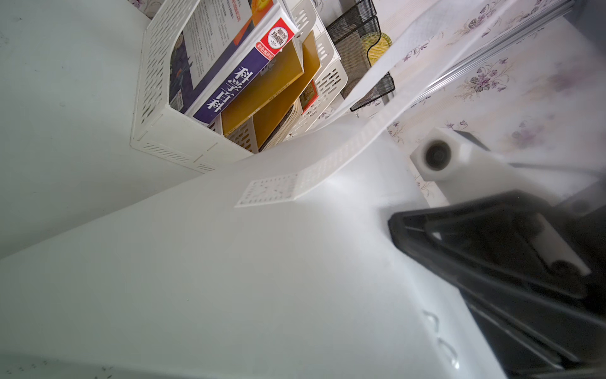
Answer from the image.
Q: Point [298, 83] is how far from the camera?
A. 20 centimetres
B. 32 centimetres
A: B. 32 centimetres
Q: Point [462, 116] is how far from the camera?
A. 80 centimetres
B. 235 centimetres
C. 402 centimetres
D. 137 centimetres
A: A. 80 centimetres
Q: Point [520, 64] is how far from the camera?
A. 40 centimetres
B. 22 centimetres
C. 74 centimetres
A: C. 74 centimetres
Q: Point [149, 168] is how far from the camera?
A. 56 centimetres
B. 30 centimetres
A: B. 30 centimetres
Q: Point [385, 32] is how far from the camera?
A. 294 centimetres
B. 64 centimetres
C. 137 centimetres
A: B. 64 centimetres
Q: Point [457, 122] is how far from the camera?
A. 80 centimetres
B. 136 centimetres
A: A. 80 centimetres
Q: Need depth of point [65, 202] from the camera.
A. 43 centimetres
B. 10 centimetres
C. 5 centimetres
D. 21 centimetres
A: D. 21 centimetres
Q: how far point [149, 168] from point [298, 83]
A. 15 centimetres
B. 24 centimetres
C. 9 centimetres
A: B. 24 centimetres
